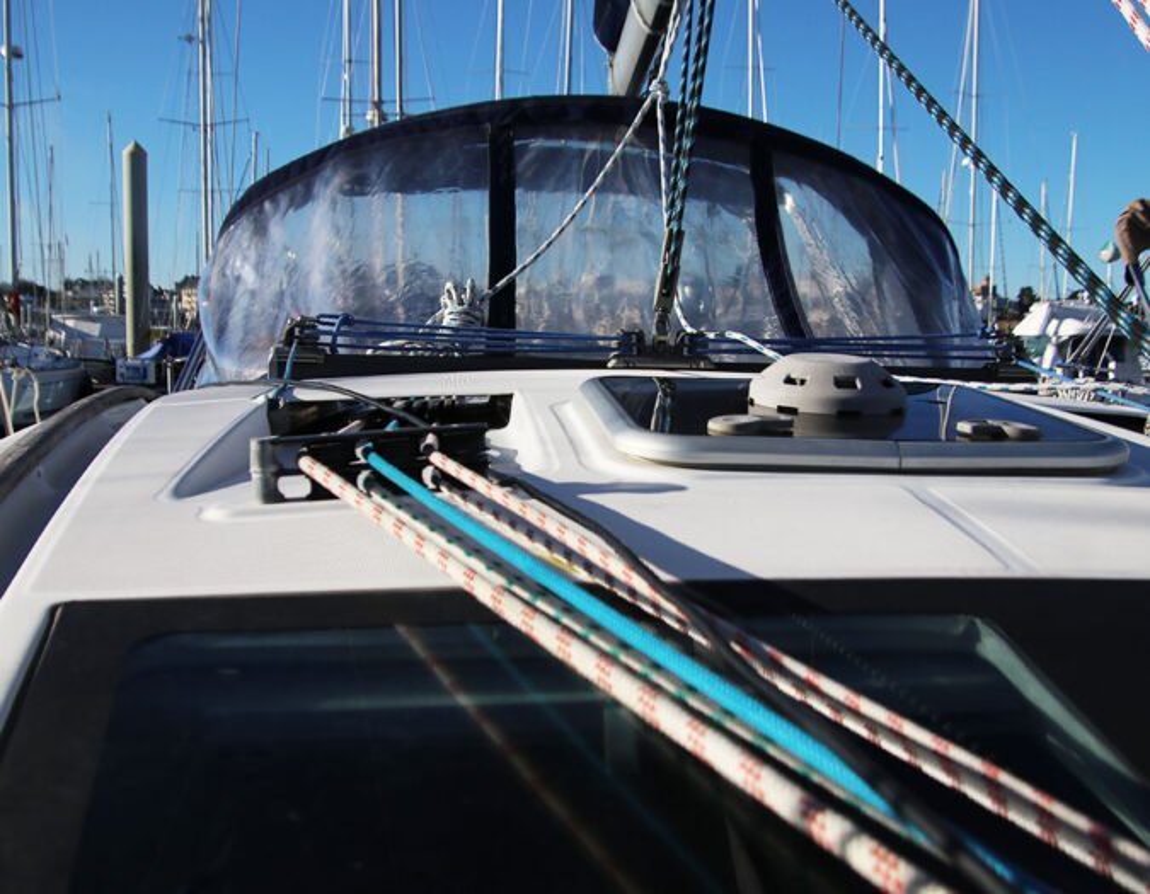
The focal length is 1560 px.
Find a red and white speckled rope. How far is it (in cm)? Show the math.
Position in the image: (643, 697)
Edge pixels: (300, 457), (939, 891)
Size in pixels = sqrt((939 - 300)^2 + (891 - 457)^2) = 772 px
True size ≈ 56.6 cm
Distance from the camera = focal length * true size / size in pixels = 1560 * 56.6 / 772 = 114.4 cm
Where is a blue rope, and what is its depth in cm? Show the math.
Position in the image: (643, 641)
Edge pixels: (362, 452), (893, 814)
Size in pixels = sqrt((893 - 362)^2 + (814 - 452)^2) = 643 px
True size ≈ 48.6 cm
Distance from the camera = focal length * true size / size in pixels = 1560 * 48.6 / 643 = 117.9 cm
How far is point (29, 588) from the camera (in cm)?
133.5
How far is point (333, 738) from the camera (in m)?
1.253
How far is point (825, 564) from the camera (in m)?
1.374
